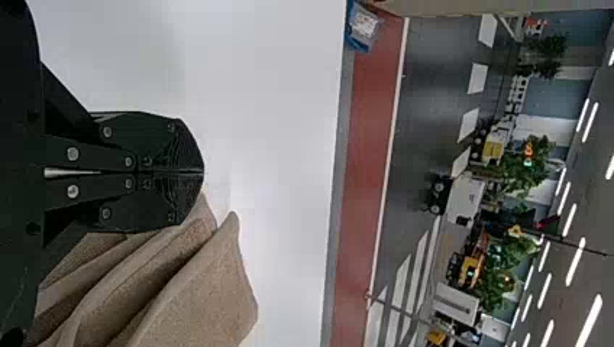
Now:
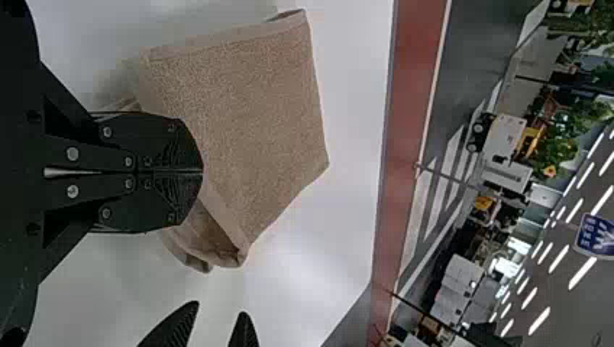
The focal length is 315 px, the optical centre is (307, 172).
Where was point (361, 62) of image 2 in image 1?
[303, 235]
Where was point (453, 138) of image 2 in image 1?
[402, 267]
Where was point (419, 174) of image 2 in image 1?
[370, 304]
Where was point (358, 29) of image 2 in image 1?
[300, 209]
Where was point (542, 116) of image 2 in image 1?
[479, 246]
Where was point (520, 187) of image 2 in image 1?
[470, 319]
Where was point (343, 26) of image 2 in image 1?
[287, 209]
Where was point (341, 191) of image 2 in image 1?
out of view
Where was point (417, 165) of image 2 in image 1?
[368, 295]
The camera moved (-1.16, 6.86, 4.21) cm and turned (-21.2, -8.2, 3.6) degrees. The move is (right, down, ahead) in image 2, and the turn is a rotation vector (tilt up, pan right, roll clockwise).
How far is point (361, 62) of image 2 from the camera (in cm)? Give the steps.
Match in image 1: (303, 235)
Lens distortion: small
With the camera's turn undone = (303, 235) rotated by (21.2, 8.2, -3.6) degrees = (349, 116)
Shift in y = 116 - 62 = 54 px
Pixels from centre = 116 - 172 = -56 px
Depth = (focal length × move down - pixels from centre × move ahead) / shift = (315 × 6.86 - (-56) × 4.21) / 54 = (2160.9 - (-235.76)) / 54 = 2396.66 / 54 = 44.4 cm
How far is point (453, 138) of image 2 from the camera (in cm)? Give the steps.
Match in image 1: (402, 267)
Lens distortion: small
With the camera's turn undone = (402, 267) rotated by (21.2, 8.2, -3.6) degrees = (452, 142)
Shift in y = 142 - 138 = 4 px, too small to triangulate
Depth by eye ≈ 458.1 cm
